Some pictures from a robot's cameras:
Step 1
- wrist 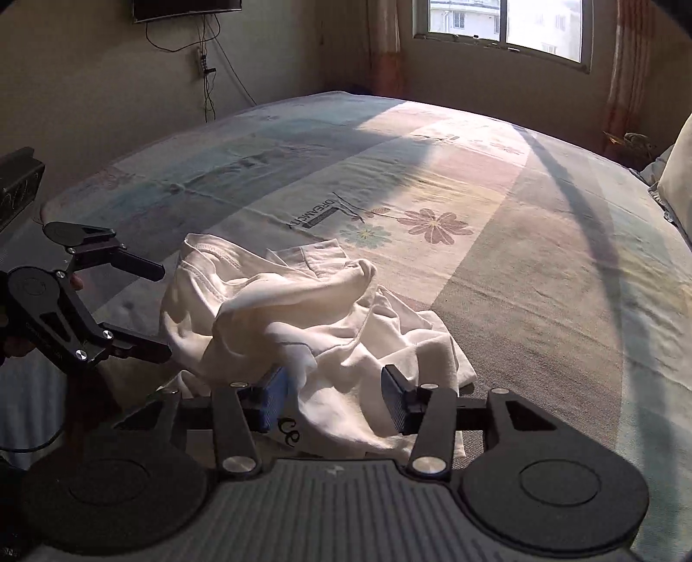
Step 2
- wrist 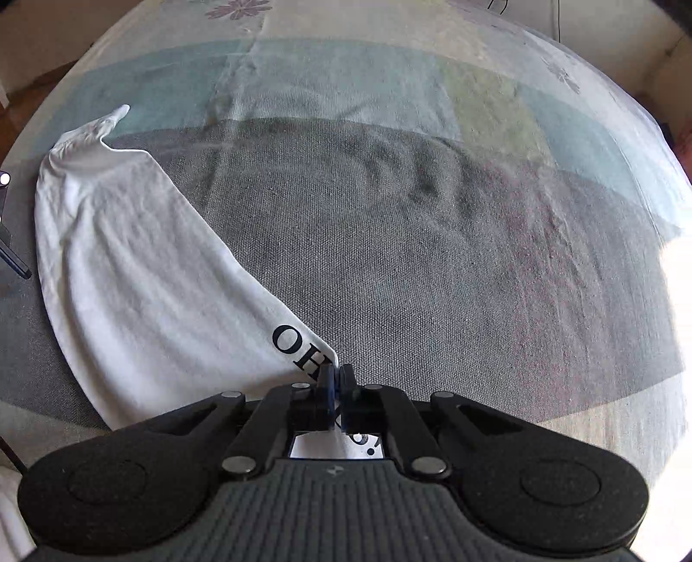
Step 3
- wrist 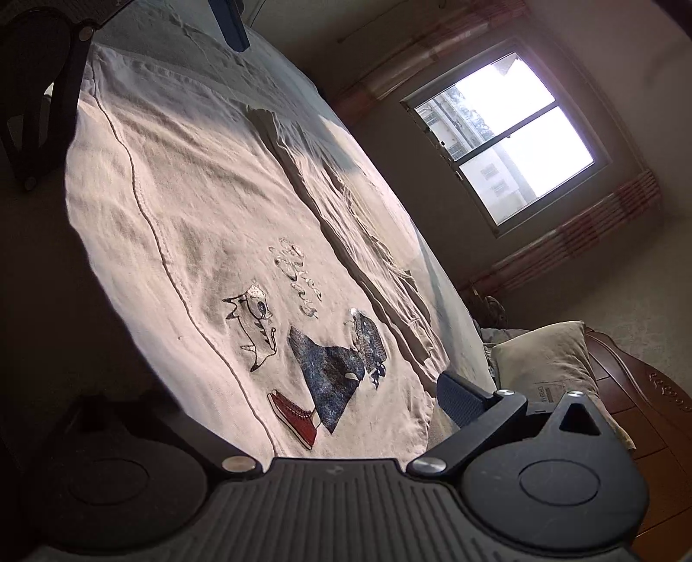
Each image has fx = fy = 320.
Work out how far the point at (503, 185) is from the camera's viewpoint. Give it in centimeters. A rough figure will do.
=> By my estimate, the point at (503, 185) is 246cm from the camera.
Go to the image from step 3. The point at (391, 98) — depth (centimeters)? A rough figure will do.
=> The range from the camera to the point at (391, 98) is 243cm.
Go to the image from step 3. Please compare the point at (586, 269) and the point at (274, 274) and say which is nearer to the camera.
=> The point at (586, 269) and the point at (274, 274) differ in depth, and the closer of them is the point at (274, 274).
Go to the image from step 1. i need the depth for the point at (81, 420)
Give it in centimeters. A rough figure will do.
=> Along the camera's viewing axis, the point at (81, 420) is 24cm out.
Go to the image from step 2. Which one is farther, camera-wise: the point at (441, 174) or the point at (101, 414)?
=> Of the point at (441, 174) and the point at (101, 414), the one with the larger depth is the point at (441, 174).
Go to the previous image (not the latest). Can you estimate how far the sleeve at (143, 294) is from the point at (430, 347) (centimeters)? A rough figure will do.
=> Measured in 3D, the distance from the point at (430, 347) to the sleeve at (143, 294) is 18cm.
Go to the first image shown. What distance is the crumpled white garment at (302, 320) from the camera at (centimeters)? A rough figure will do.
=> The distance from the camera to the crumpled white garment at (302, 320) is 22cm.
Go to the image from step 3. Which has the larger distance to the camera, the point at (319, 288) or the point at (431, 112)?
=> Looking at the point at (319, 288) and the point at (431, 112), the one further back is the point at (431, 112).
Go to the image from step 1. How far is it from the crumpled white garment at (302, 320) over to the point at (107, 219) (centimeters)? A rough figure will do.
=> The Euclidean distance from the crumpled white garment at (302, 320) to the point at (107, 219) measures 61cm.
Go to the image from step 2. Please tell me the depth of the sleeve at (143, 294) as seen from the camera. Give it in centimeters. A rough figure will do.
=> The range from the camera to the sleeve at (143, 294) is 17cm.
